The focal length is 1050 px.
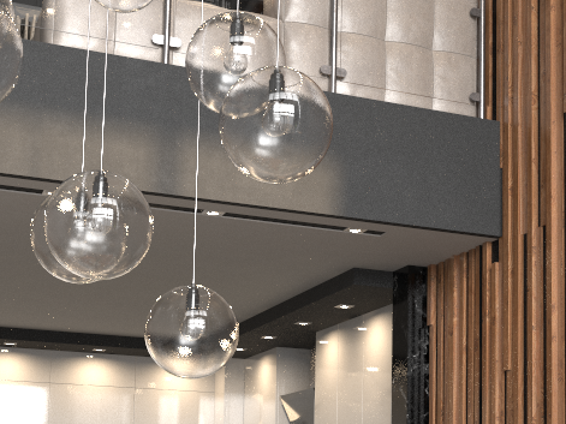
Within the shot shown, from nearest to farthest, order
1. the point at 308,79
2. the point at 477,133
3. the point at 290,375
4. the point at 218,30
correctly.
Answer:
the point at 308,79, the point at 218,30, the point at 477,133, the point at 290,375

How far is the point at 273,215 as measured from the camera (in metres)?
5.08

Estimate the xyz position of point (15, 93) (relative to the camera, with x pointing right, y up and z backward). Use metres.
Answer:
(-1.14, 0.49, -4.66)

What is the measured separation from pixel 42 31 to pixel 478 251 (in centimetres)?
239

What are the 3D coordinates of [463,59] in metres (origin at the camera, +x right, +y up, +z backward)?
(0.93, 0.77, -5.60)

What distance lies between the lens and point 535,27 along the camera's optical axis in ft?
17.5

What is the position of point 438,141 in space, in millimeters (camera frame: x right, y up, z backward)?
(772, 344, -5340)

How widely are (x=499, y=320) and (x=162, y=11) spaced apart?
2.20 meters

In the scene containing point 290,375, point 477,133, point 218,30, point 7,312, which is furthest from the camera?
point 290,375

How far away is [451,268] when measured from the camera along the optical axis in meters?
5.76

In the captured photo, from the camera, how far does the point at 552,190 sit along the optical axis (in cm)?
493

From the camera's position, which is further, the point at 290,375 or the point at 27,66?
the point at 290,375

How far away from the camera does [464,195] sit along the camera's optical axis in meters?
5.32

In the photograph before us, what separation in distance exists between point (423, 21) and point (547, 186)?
1.16 m

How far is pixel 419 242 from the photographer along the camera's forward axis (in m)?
5.49

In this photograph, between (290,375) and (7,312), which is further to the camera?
(290,375)

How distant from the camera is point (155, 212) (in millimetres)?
5077

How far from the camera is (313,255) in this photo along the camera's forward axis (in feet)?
19.2

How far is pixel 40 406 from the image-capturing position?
895 cm

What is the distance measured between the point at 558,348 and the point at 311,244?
4.84 feet

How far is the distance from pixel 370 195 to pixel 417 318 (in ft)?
3.66

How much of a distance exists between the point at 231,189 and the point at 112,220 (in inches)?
104

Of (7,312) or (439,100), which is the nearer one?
(439,100)
